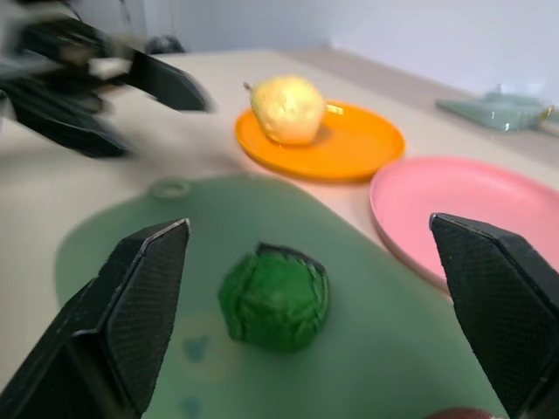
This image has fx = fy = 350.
* **the point at x=195, y=96 z-depth:** 8.9 inches
* **camera distance the point at x=355, y=110 minus the point at x=85, y=90:** 9.3 inches
* **the point at x=307, y=99 distance to camera:** 14.3 inches
* **the point at x=296, y=197 range from camera:** 12.7 inches
* **distance between the point at x=355, y=110 and the point at x=195, y=96:** 11.5 inches
* **measured depth of the point at x=245, y=310:** 6.7 inches
* **distance the point at x=245, y=310 to the point at x=508, y=355:** 4.8 inches
* **the point at x=508, y=355 z-depth:** 2.7 inches
